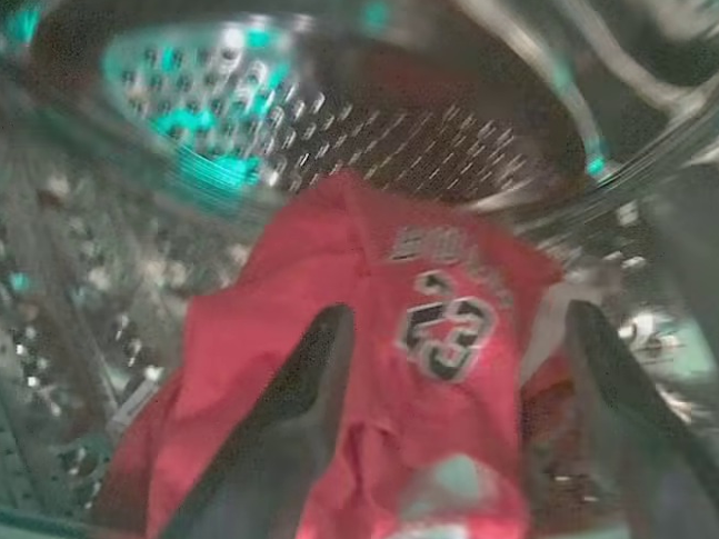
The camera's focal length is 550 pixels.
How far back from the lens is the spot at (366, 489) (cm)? ~18.2cm
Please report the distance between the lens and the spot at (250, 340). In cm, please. ~21.6cm
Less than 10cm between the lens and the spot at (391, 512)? no
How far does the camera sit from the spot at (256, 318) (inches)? ~8.6in
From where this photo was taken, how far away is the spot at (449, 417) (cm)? ~19.2cm
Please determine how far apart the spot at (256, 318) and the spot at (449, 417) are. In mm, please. ~81mm
